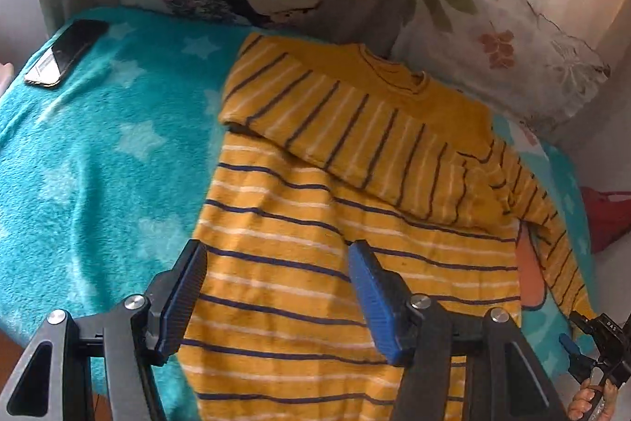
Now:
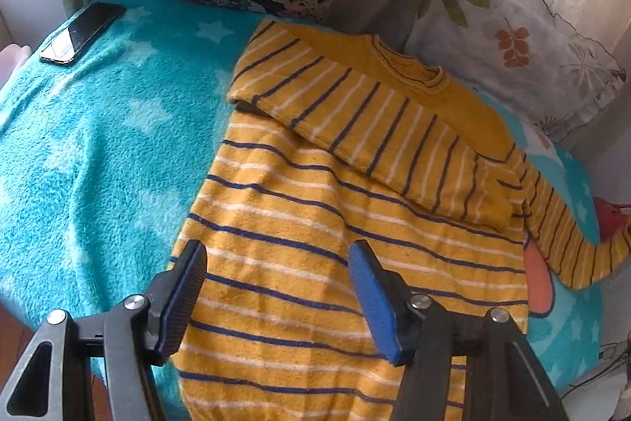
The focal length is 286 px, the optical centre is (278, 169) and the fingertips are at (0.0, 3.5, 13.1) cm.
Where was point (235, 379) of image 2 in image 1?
[250, 394]
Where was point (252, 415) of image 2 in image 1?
out of view
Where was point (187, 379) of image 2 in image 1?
[206, 401]
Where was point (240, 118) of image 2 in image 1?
[234, 140]
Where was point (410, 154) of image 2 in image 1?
[401, 165]
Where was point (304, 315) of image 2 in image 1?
[311, 331]
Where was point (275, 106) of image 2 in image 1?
[268, 126]
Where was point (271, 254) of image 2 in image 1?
[275, 276]
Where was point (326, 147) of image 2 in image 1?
[320, 165]
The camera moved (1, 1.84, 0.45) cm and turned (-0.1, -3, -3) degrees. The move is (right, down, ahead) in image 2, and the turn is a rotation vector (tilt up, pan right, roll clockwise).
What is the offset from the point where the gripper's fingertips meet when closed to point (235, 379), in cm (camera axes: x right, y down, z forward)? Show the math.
Same point in image 1: (250, 394)
Lens distortion: significant, but it mostly cancels in the depth
With the camera's turn undone = (250, 394) rotated by (0.1, 3, 3) degrees = (253, 391)
Disparity in x = 253 - 235 = 18 px
Pixels from centre = 253 - 278 = -25 px
Depth = (focal length * move right - pixels from centre * move ahead) / disparity = (286 * 1 - (-25) * 0.45) / 18 = (286 - (-11.25)) / 18 = 297.25 / 18 = 16.5 cm
Right of the camera ≈ -3.1 cm
Down from the camera ≈ 15.2 cm
From the fingertips = (right, down, depth) - fingertips = (-3.1, 15.2, 16.5) - (0.0, 3.5, 13.1) = (-3.1, 11.7, 3.4) cm
Is that point where the fingertips would close? no
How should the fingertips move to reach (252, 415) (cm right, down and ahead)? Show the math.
Same point in image 1: out of view, so can't triangulate
Estimated depth ≈ 14.4 cm
Right of the camera ≈ -1.8 cm
Down from the camera ≈ 17.1 cm
From the fingertips = (right, down, depth) - fingertips = (-1.8, 17.1, 14.4) - (0.0, 3.5, 13.1) = (-1.8, 13.6, 1.3) cm
Is that point where the fingertips would close? no
